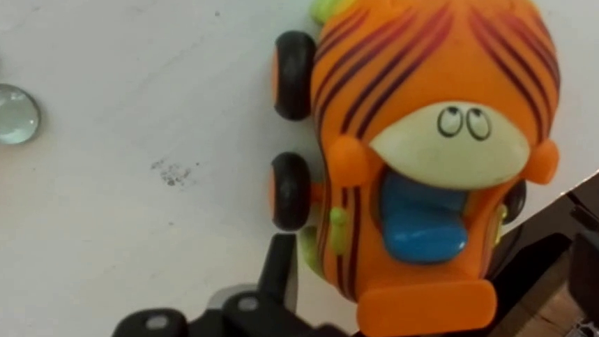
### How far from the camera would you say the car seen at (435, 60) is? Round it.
14 cm.

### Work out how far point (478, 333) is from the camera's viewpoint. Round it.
55 cm.

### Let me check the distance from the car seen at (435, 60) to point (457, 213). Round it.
5 cm.

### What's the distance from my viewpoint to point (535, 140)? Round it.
15 cm.

